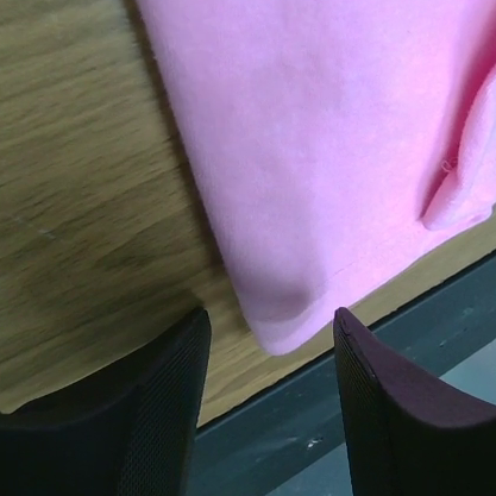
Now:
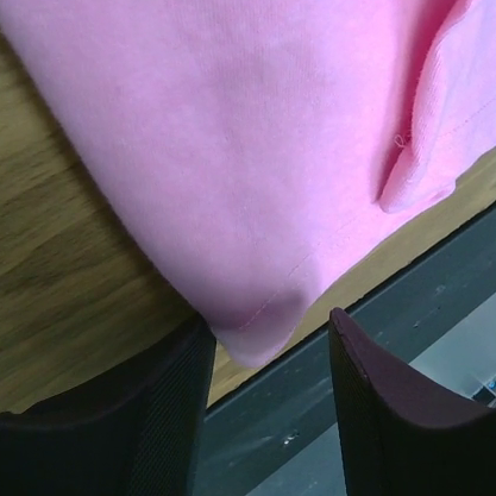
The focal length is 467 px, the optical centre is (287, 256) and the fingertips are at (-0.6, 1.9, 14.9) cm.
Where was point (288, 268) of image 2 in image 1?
[332, 270]
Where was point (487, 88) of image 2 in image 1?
out of view
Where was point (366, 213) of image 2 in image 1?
[410, 229]
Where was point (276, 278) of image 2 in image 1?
[318, 278]
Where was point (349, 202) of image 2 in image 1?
[396, 218]
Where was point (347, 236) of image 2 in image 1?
[391, 248]
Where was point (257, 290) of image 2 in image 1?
[299, 286]
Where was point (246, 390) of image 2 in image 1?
[281, 388]
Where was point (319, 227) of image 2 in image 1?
[368, 238]
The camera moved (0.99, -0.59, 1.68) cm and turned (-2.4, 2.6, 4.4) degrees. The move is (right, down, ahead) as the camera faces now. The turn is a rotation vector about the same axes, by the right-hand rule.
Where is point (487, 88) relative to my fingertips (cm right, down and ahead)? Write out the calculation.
Match in image 1: out of view, so can't triangulate
Depth by eye ≈ 15.2 cm
Right of the camera = (x - centre x) · depth / focal length = (487 - 287) · 15.2 / 467 = 6.5 cm
Down from the camera = (y - centre y) · depth / focal length = (88 - 256) · 15.2 / 467 = -5.5 cm
Offset = (right, down, depth) - fingertips = (6.5, -5.5, 15.2) - (-0.6, 1.9, 14.9) = (7.1, -7.4, 0.3) cm
If I closed now, would that point be between the fingertips? no
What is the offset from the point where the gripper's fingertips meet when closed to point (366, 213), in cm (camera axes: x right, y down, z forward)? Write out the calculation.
Match in image 1: (410, 229)
Lens distortion: small
Without the rotation = (410, 229) rotated by (2.4, -2.6, -4.4) degrees = (385, 201)
Disparity in x = 385 - 366 = 19 px
Pixels from centre = 385 - 287 = 98 px
Depth = (focal length · move right - pixels from centre · move ahead) / disparity = (467 · 0.99 - 98 · 1.68) / 19 = (462.33 - 164.64) / 19 = 297.69 / 19 = 15.7 cm
Right of the camera = (x - centre x) · depth / focal length = (366 - 287) · 15.7 / 467 = 2.7 cm
Down from the camera = (y - centre y) · depth / focal length = (213 - 256) · 15.7 / 467 = -1.4 cm
Offset = (right, down, depth) - fingertips = (2.7, -1.4, 15.7) - (-0.6, 1.9, 14.9) = (3.3, -3.3, 0.8) cm
If I closed now, would that point be between the fingertips? no
